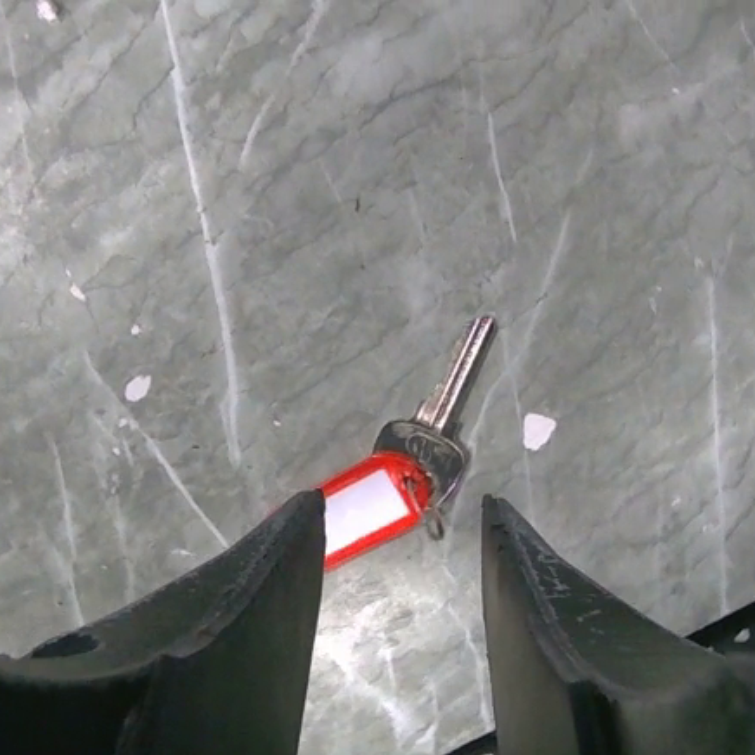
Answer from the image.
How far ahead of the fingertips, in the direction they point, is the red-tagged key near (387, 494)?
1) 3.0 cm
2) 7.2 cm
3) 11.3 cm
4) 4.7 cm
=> 1
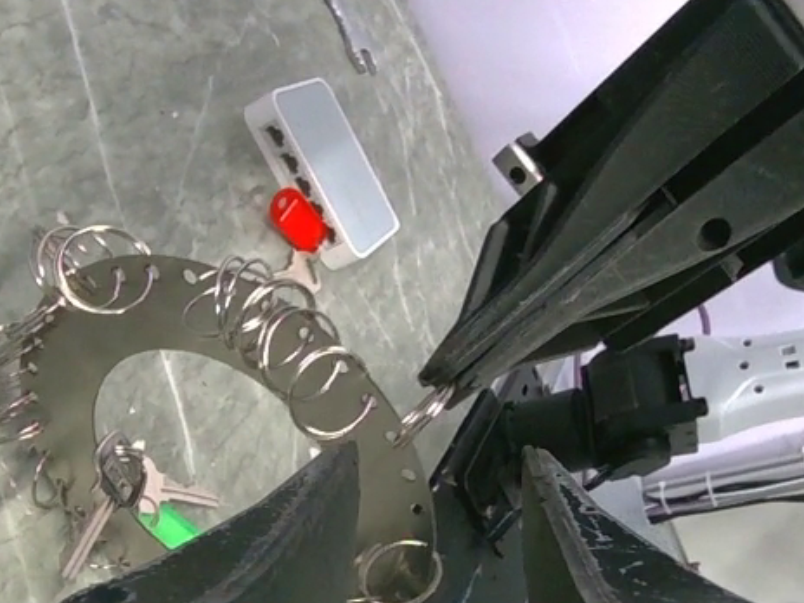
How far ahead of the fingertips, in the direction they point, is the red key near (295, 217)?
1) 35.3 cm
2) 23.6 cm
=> 2
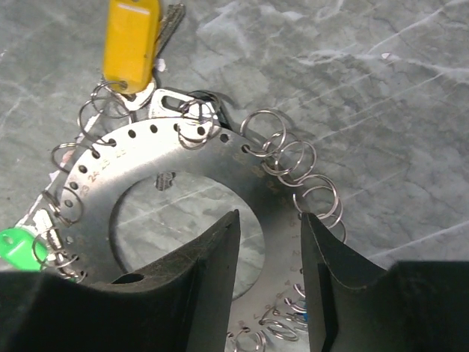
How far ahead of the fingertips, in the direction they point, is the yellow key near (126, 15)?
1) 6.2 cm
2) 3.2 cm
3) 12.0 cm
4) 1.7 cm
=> 1
